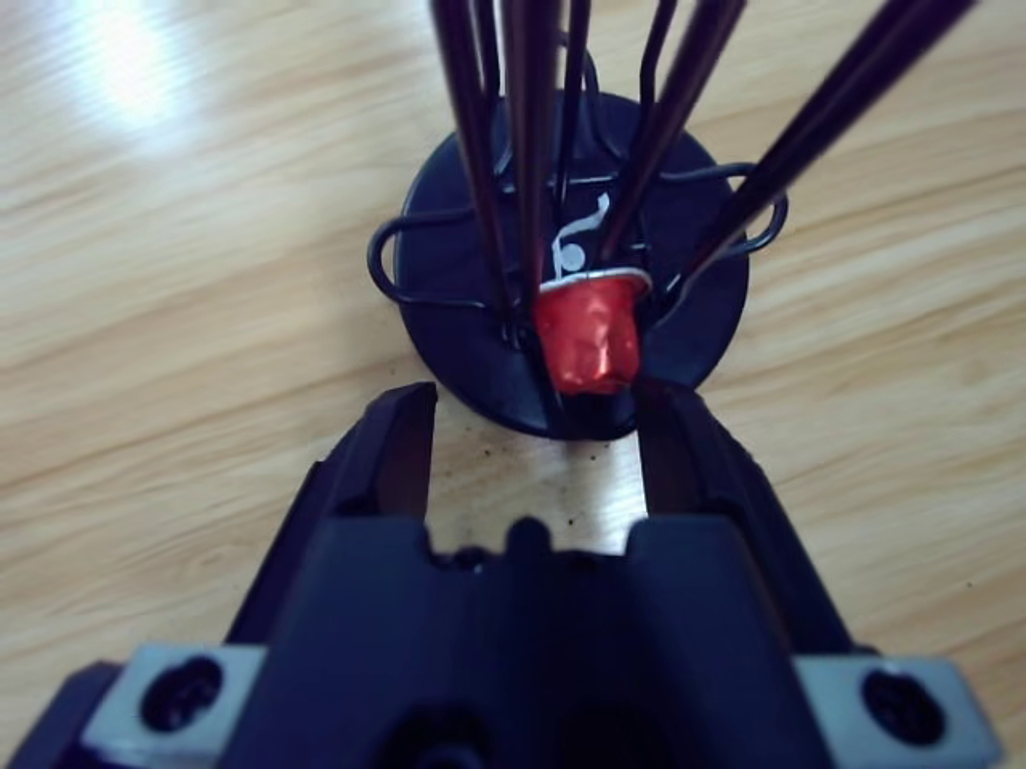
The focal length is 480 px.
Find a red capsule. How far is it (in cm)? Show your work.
Location: (589, 335)
Edges: (592, 271), (592, 393)
Apparent size = 393 - 271 = 122 px
Actual size ≈ 2.9 cm
Depth = focal length · actual size / apparent size = 480 · 2.9 / 122 = 11.4 cm
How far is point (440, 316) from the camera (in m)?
0.146
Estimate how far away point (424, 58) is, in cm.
15.8
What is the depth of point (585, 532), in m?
0.150
